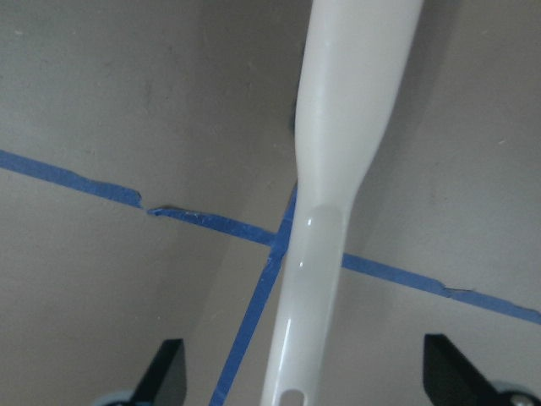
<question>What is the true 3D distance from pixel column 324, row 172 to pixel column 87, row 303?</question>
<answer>17 centimeters</answer>
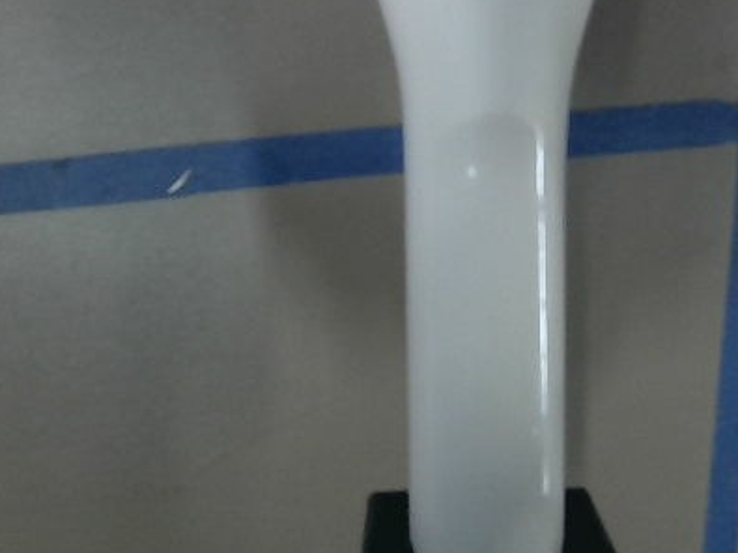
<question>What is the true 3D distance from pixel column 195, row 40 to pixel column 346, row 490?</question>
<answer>11 centimeters</answer>
